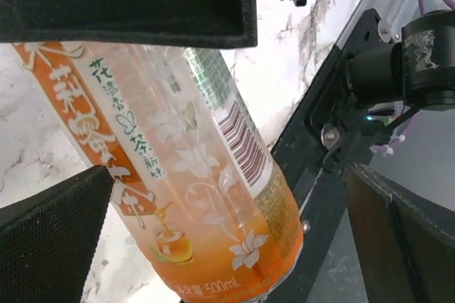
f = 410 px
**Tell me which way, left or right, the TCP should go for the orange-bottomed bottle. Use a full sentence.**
The lateral correction needed for the orange-bottomed bottle is to the left.

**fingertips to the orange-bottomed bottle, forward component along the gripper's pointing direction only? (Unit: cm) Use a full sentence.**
To be level with the orange-bottomed bottle, the gripper must still advance 0.7cm.

